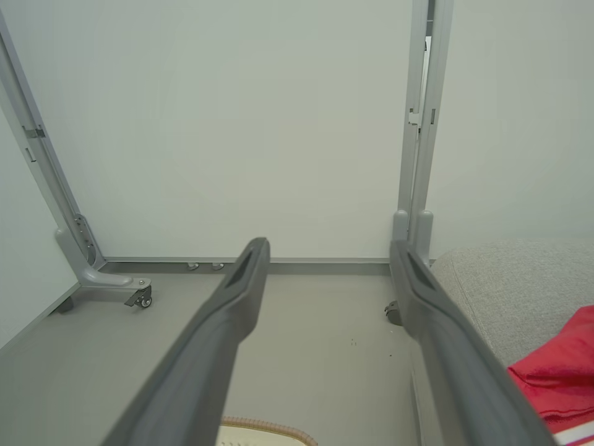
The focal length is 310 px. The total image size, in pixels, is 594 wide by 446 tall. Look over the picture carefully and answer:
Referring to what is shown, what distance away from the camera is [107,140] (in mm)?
828

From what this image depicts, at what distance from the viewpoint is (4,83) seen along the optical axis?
71.0cm

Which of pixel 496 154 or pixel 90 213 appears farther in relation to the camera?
pixel 90 213

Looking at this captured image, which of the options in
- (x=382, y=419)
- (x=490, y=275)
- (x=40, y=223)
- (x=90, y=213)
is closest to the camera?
(x=490, y=275)

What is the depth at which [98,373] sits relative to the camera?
72.3cm

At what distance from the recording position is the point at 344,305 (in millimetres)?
833

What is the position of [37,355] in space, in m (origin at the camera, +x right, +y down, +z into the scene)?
(-0.660, 0.337, 0.789)

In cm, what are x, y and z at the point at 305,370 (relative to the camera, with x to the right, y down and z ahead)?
(2.0, 32.7, 67.4)

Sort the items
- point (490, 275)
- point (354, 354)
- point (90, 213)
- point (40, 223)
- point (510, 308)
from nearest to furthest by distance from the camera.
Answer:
point (510, 308)
point (490, 275)
point (354, 354)
point (40, 223)
point (90, 213)

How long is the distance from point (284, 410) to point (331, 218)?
1.551 ft

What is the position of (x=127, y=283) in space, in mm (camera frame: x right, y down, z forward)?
(-481, 173, 892)

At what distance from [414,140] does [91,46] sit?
79.5cm

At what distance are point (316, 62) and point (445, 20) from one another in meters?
0.282

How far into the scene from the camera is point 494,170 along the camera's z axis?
71.8cm

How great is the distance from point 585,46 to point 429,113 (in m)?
0.338

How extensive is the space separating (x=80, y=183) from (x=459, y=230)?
3.552 ft

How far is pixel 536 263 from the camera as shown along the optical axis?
14.88 inches

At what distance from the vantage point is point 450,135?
700 mm

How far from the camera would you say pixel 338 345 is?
72.0cm

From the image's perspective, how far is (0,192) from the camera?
695mm

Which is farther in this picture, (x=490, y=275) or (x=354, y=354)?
(x=354, y=354)

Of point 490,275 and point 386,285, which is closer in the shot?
point 490,275

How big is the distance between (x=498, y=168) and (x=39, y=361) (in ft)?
4.061
